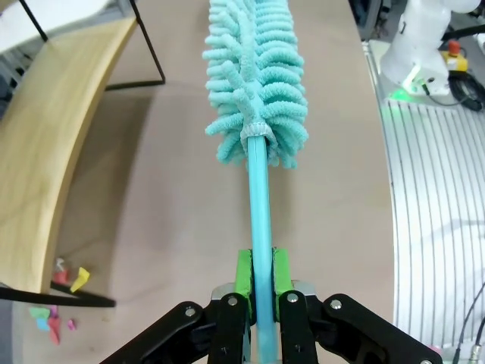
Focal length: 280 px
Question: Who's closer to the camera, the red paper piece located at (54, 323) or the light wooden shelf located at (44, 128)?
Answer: Of the light wooden shelf located at (44, 128) and the red paper piece located at (54, 323), the one nearer the lens is the light wooden shelf.

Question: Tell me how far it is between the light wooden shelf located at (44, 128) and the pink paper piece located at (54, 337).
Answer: The Euclidean distance from the light wooden shelf located at (44, 128) to the pink paper piece located at (54, 337) measures 12.8 inches.

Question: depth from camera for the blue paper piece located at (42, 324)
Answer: The camera depth at the blue paper piece located at (42, 324) is 12.9 inches.

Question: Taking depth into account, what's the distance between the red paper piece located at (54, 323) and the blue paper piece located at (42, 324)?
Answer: The vector from the red paper piece located at (54, 323) to the blue paper piece located at (42, 324) has a length of 1.2 inches.

